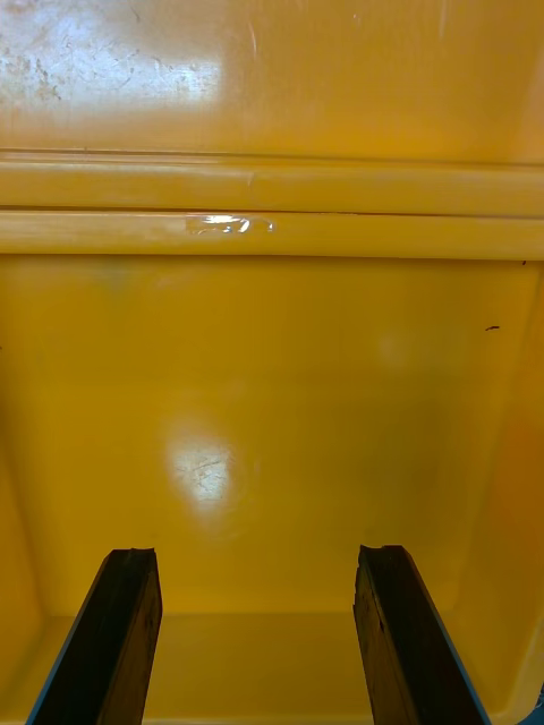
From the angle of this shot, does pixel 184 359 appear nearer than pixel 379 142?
No

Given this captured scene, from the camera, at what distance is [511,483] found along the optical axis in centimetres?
26.2

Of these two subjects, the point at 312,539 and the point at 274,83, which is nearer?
the point at 274,83

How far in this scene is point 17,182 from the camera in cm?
15.3

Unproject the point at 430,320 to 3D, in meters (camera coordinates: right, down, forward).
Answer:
(0.091, -0.017, 0.240)

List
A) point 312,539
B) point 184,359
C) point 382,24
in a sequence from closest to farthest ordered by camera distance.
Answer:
point 382,24
point 184,359
point 312,539

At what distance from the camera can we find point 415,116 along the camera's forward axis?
204mm

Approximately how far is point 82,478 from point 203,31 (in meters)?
0.247

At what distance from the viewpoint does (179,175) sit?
0.505 feet

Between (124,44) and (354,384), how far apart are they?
199 millimetres

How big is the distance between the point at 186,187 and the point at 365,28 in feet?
0.377

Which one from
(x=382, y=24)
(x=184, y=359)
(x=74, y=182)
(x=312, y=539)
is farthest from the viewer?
(x=312, y=539)

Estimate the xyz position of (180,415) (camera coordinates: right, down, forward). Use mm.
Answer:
(-46, 37, 258)

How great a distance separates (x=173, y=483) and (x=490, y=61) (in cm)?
27.4

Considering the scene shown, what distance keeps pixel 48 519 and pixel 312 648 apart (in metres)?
0.198

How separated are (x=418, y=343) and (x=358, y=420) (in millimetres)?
56

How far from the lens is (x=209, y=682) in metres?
0.285

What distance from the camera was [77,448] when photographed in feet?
0.868

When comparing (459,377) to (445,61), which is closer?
(445,61)

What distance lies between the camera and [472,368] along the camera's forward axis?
0.824ft

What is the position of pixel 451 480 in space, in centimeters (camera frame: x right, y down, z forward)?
(12.0, 8.2, 28.0)

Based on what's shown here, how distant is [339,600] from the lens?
1.038 ft

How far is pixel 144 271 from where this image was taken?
8.92 inches
